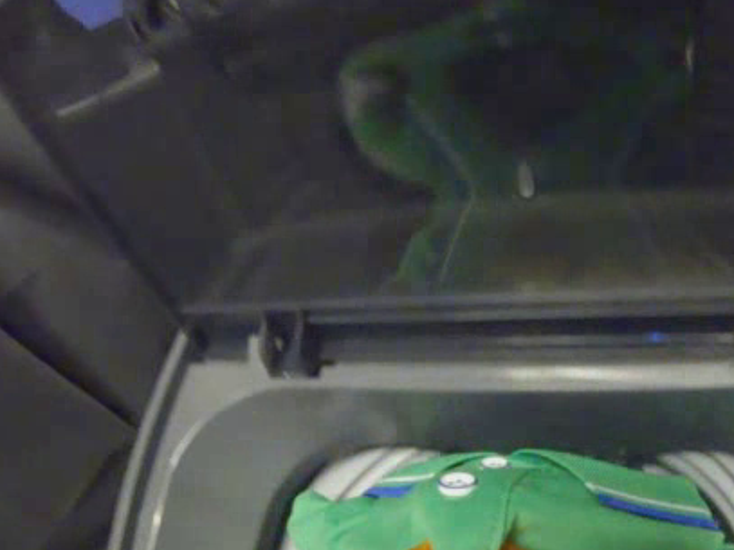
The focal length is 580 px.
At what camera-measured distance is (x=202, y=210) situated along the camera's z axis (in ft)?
0.82

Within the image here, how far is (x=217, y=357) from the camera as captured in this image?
0.995ft

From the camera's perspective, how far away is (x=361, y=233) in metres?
0.24

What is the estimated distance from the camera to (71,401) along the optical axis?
839 mm

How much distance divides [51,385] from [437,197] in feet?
2.73

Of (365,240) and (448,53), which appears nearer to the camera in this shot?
(448,53)

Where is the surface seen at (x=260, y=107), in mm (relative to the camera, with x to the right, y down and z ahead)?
(-41, -70, 202)

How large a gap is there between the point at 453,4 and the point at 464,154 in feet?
0.21

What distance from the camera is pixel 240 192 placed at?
9.34 inches

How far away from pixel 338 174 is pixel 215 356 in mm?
145

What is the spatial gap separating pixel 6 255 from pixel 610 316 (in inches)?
32.18

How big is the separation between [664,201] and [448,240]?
86 mm

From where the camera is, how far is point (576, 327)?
22.7cm

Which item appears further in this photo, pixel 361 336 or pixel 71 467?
pixel 71 467

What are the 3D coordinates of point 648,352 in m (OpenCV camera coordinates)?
(0.113, 0.035, 0.214)

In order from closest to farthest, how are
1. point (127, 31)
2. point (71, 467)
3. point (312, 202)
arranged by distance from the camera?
1. point (127, 31)
2. point (312, 202)
3. point (71, 467)

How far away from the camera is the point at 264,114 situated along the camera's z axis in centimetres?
20.4

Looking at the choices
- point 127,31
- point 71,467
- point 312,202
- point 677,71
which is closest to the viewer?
point 677,71

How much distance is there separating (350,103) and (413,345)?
0.13m

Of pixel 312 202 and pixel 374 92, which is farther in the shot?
pixel 312 202

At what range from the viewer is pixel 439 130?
0.19 meters

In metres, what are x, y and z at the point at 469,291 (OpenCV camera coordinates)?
(0.043, 0.008, 0.243)

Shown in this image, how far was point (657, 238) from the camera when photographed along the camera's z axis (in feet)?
0.65
